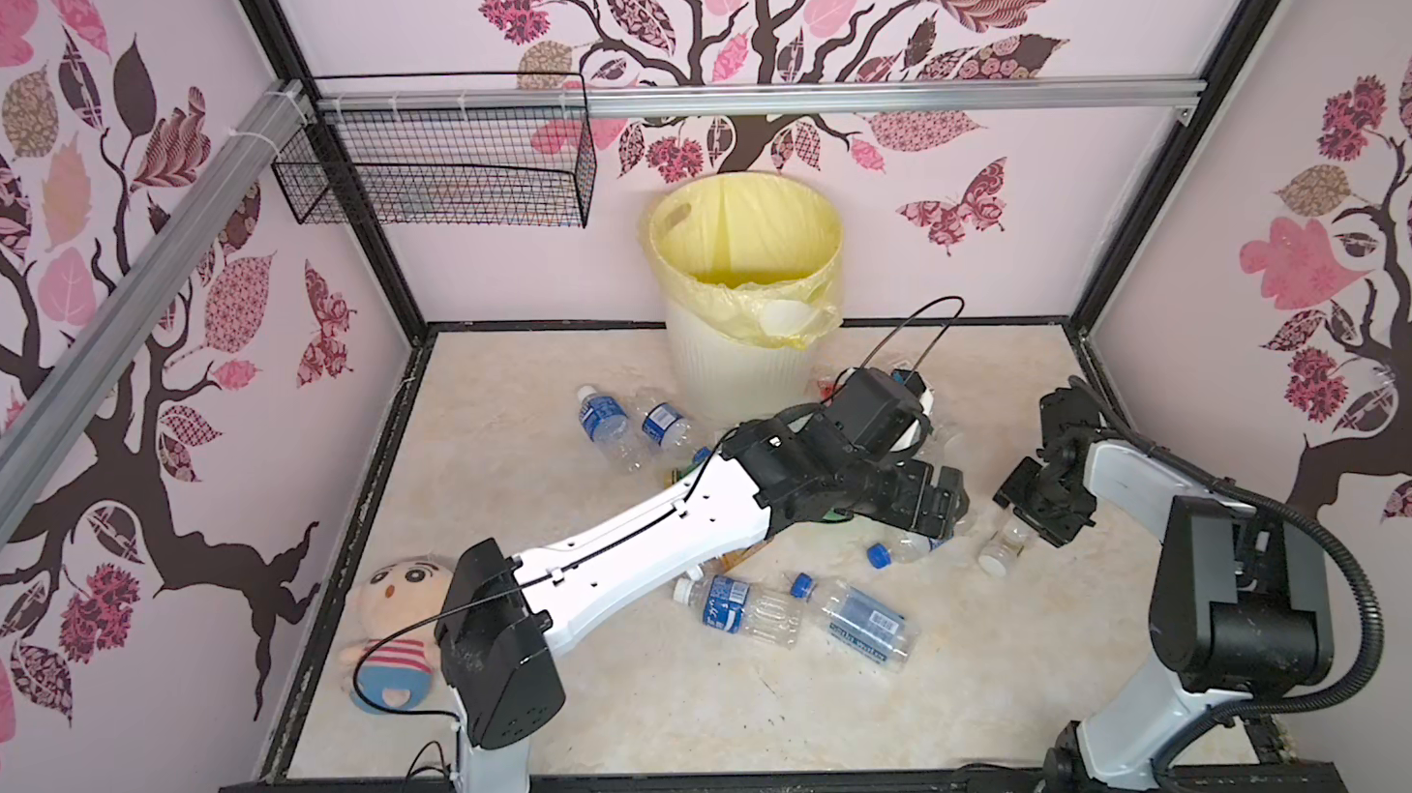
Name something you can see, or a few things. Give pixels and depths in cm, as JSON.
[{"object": "black wire basket", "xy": [383, 148], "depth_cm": 96.0}]
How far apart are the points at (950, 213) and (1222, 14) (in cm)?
40.9
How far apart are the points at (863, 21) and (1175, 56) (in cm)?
42.7
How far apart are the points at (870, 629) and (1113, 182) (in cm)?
79.4
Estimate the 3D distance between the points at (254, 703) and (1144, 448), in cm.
103.0
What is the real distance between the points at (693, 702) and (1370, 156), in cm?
94.4
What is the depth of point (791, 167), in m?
1.067
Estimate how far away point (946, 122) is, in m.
1.013
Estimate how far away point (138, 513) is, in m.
0.679
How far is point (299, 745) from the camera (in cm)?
80.3
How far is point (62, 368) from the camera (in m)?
0.585
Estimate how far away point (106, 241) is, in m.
0.642
